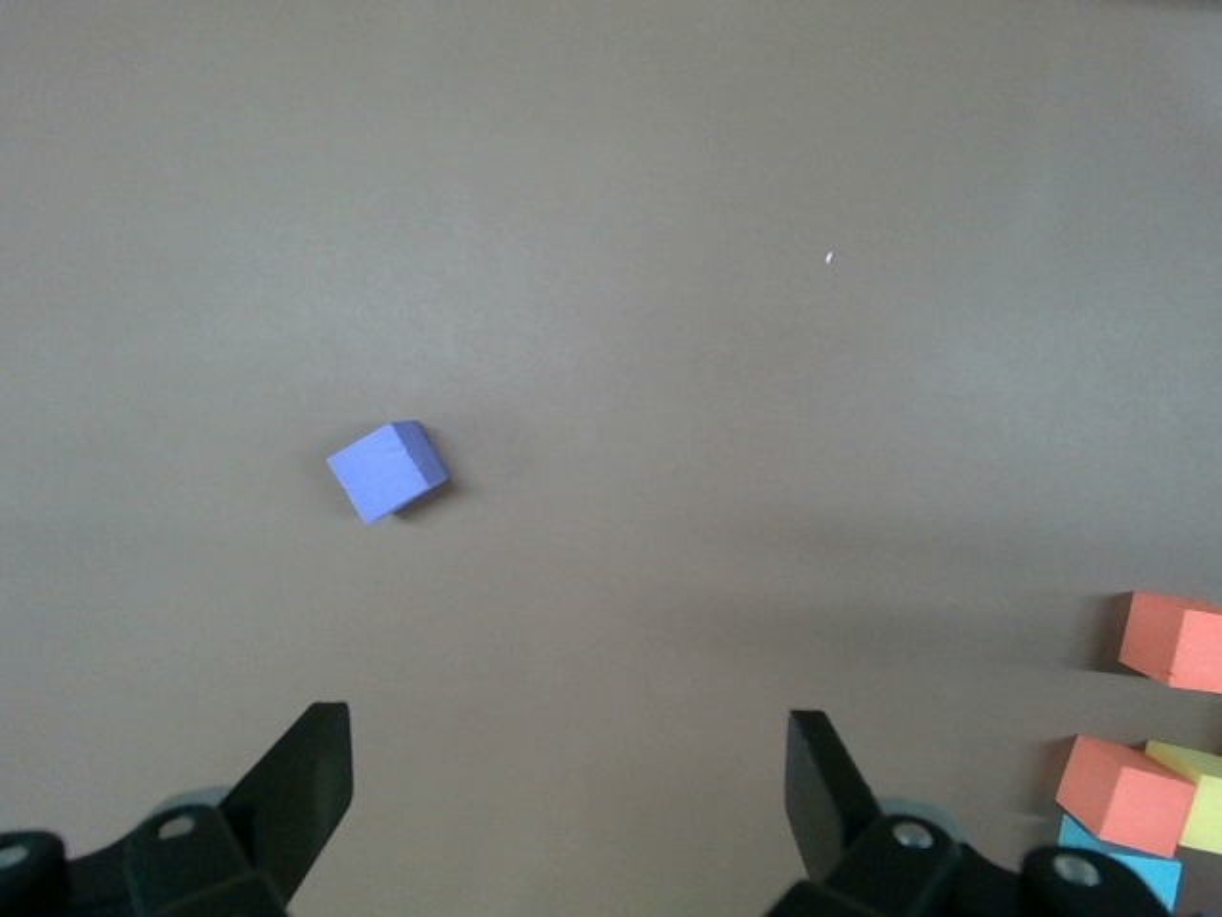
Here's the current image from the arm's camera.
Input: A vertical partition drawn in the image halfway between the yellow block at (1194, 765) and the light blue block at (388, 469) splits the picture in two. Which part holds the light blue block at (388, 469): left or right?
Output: left
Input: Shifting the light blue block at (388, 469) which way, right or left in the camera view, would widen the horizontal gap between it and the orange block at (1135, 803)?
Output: left
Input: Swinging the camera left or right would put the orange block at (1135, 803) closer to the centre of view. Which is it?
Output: right
